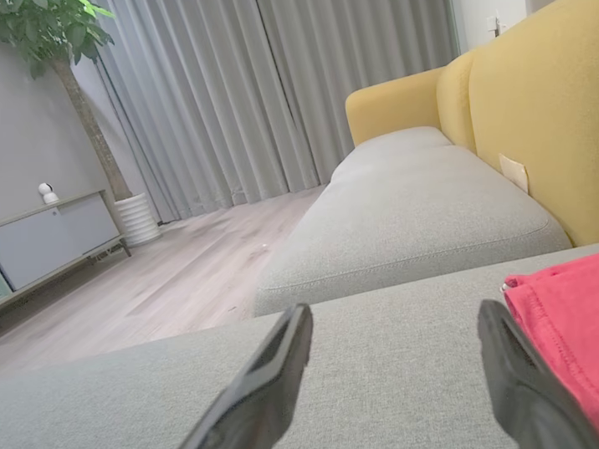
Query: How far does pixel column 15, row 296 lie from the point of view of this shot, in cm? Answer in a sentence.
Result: Pixel column 15, row 296 lies at roughly 240.5 cm from the camera.
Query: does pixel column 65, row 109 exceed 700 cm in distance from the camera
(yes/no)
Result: no
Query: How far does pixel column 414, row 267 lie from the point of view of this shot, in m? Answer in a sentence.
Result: Seen from the camera, pixel column 414, row 267 lies at a depth of 0.639 m.
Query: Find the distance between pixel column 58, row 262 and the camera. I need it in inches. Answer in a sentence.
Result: Looking through the camera, pixel column 58, row 262 is about 106.7 in away.
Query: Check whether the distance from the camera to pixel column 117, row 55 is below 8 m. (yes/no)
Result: yes
